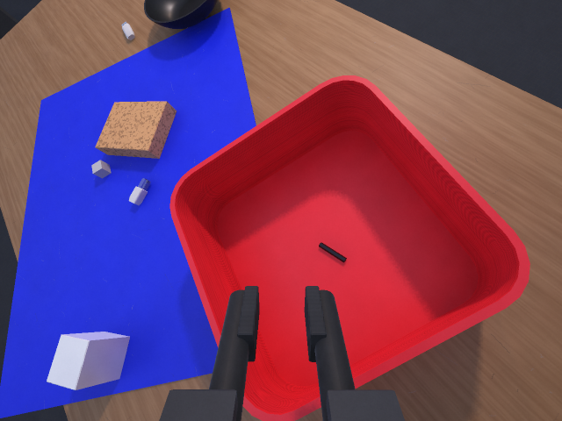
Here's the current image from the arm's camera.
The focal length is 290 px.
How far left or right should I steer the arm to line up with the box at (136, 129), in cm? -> left by 22
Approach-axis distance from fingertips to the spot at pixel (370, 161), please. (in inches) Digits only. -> 8
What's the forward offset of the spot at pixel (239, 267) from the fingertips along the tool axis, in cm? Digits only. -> 15
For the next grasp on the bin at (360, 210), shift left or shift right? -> right
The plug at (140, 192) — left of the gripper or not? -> yes
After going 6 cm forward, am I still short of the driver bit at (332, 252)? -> yes
